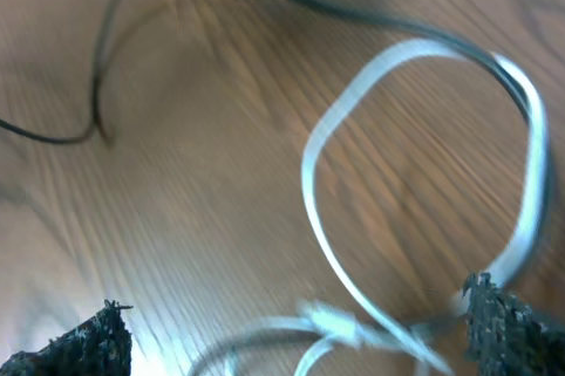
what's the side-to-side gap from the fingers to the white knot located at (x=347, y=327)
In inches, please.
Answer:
1.5 to the right
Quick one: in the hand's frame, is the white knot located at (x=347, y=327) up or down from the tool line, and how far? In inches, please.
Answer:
4.1 down
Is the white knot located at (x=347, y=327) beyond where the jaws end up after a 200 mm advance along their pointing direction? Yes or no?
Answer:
no
